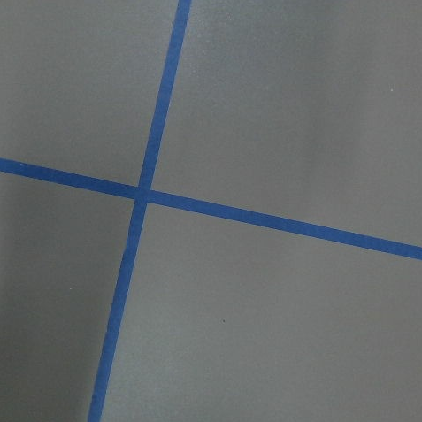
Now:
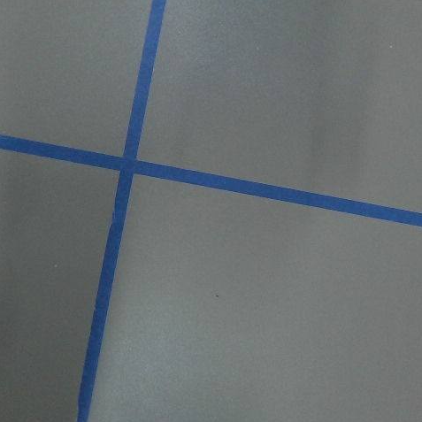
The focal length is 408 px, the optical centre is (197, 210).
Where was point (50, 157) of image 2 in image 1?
[69, 185]
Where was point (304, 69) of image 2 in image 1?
[310, 108]
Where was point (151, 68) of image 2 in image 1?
[167, 104]
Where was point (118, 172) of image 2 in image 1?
[132, 200]
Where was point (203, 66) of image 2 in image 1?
[215, 103]
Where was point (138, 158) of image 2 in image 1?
[152, 188]
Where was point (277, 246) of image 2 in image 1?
[281, 274]
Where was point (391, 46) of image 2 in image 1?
[391, 89]
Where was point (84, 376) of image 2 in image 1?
[95, 395]
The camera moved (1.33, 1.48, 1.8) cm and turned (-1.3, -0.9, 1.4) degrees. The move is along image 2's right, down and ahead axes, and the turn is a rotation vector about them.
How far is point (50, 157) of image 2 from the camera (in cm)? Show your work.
In image 1: (69, 185)
Lens distortion: small
With the camera's turn undone = (69, 185) rotated by (1.3, 0.9, -1.4) degrees = (75, 179)
Disparity in x = 75 - 50 = 25 px
Pixels from centre = 75 - 197 = -122 px
Depth = (focal length * move right - pixels from centre * move ahead) / disparity = (408 * 1.33 - (-122) * 1.8) / 25 = (542.64 - (-219.6)) / 25 = 762.24 / 25 = 30.5 cm
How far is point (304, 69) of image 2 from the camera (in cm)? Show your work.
In image 1: (310, 108)
Lens distortion: small
With the camera's turn undone = (310, 108) rotated by (1.3, 0.9, -1.4) degrees = (315, 95)
Disparity in y = 95 - 69 = 26 px
Pixels from centre = 95 - 210 = -115 px
Depth = (focal length * move down - pixels from centre * move ahead) / disparity = (408 * 1.48 - (-115) * 1.8) / 26 = (603.84 - (-207)) / 26 = 810.84 / 26 = 31.2 cm
